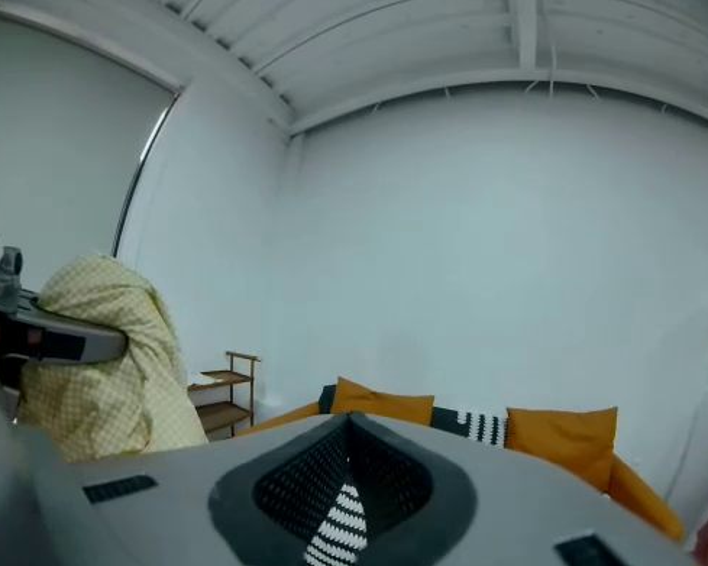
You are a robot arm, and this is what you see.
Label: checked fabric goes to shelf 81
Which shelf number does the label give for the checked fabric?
Shelf 81
How much deeper does pixel 210,131 sit in the image than the sofa @ 469,429? Give it in centimetres. Round it.
34 cm
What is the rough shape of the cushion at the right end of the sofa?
Roughly square
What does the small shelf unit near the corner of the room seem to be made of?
Wood
In the actual world, pixel 201,207 is how far from the sofa @ 469,429? Give it in centimetres. Round it.
187 cm
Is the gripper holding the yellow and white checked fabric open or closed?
Closed on the fabric
